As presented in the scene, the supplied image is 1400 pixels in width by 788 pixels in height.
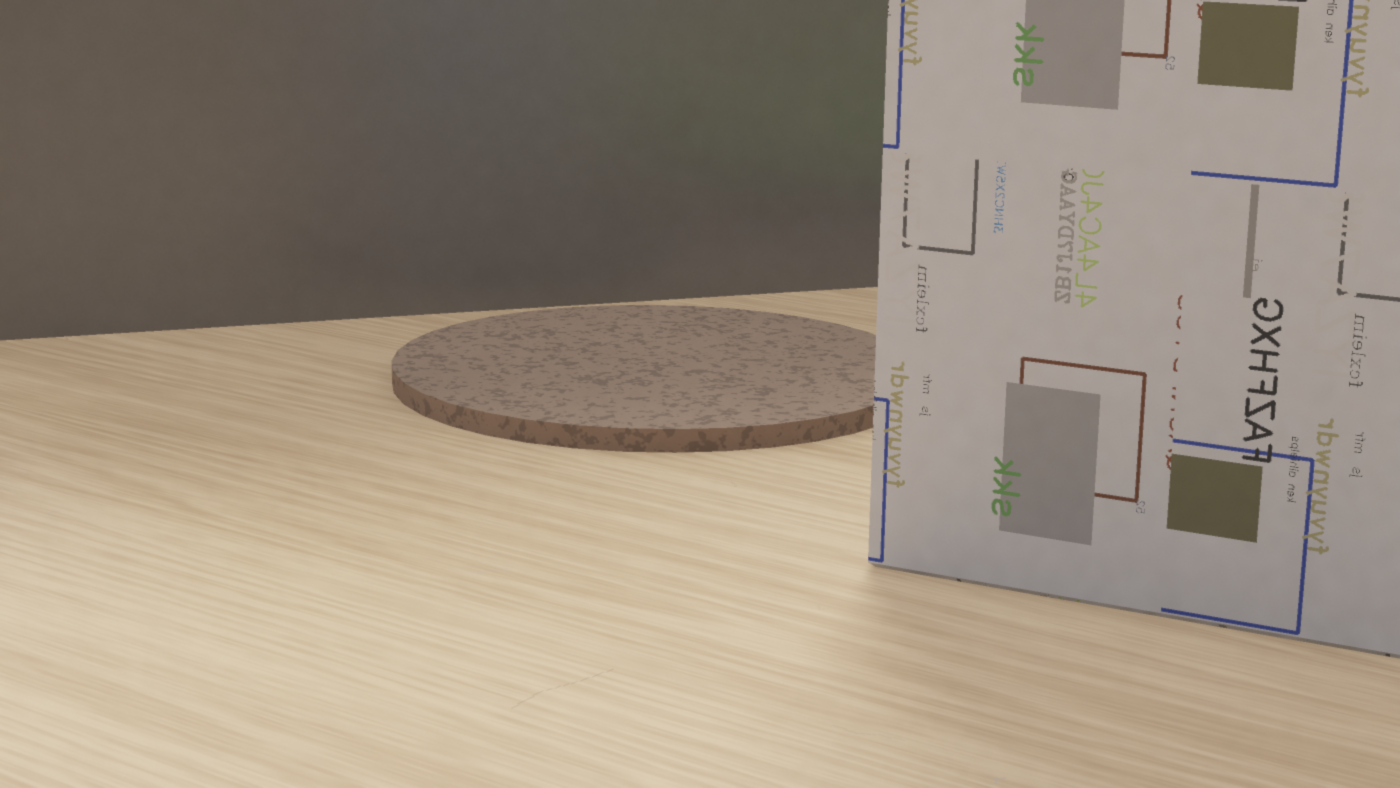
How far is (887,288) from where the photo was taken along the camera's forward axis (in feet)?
1.04

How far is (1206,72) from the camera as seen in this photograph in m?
0.29

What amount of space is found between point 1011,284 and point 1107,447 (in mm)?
25

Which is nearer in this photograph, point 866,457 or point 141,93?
point 866,457

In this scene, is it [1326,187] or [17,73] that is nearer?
[1326,187]

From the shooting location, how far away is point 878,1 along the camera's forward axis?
501 millimetres

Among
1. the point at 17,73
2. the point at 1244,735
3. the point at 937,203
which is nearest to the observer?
the point at 1244,735

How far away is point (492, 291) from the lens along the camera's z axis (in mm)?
486

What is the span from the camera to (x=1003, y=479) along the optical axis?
315 millimetres

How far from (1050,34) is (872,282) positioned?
21.9 centimetres

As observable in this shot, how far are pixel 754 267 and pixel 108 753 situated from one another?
26.6 cm

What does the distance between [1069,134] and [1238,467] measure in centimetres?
4.8

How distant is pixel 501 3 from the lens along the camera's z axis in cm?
47.2

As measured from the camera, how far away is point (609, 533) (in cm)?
34.1

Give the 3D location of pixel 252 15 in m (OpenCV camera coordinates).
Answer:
(-0.087, -0.073, 0.455)

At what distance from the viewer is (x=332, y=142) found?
1.530 ft

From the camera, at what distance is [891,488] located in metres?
0.32

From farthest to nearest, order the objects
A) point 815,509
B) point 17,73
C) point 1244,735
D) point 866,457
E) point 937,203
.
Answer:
point 17,73
point 866,457
point 815,509
point 937,203
point 1244,735

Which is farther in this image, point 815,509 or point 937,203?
point 815,509

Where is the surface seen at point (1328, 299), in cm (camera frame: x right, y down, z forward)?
(7.8, -1.2, 28.9)

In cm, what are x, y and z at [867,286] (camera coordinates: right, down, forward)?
(3.7, -2.4, 51.6)

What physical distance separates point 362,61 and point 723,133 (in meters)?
0.08

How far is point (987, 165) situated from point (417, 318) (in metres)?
0.20
